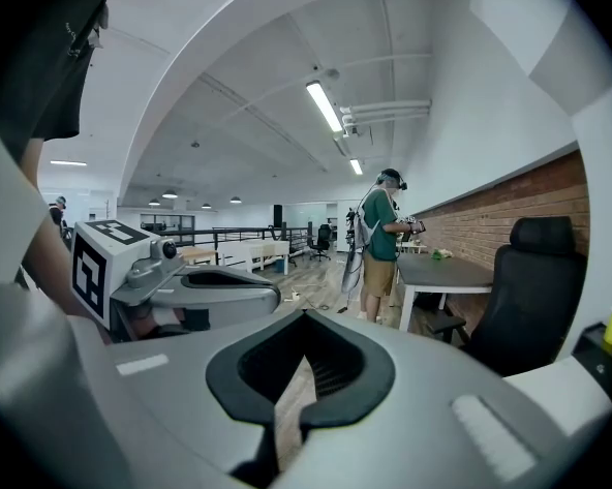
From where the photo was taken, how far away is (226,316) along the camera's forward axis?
4.40 inches

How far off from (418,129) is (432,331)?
130.31 inches

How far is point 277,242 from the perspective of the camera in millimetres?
3210

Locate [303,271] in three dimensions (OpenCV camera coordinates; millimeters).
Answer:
(-64, 672, 3869)

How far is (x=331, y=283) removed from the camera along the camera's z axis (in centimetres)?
304.8

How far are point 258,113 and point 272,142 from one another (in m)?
1.043

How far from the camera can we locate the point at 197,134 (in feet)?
8.663

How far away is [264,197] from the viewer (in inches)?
208.95

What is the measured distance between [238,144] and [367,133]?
10.269ft

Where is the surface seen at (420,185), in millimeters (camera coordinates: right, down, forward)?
(2332, -1165, 2634)

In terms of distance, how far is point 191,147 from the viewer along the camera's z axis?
3034 millimetres

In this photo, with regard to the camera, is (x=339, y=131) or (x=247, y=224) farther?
(x=247, y=224)

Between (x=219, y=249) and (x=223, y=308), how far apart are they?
317.6cm

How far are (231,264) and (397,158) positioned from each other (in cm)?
529.4

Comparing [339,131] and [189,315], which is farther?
[339,131]

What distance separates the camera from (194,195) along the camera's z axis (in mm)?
5604

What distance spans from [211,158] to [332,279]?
4701mm

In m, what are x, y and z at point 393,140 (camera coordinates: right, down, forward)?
(2.046, -2.393, 2.902)

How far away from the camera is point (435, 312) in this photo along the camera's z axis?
1.658m

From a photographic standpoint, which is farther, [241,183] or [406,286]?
[241,183]

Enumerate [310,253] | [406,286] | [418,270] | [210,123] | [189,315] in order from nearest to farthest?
1. [189,315]
2. [406,286]
3. [418,270]
4. [210,123]
5. [310,253]

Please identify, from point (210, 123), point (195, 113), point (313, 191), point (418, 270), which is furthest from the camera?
point (313, 191)

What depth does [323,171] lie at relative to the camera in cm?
519.8
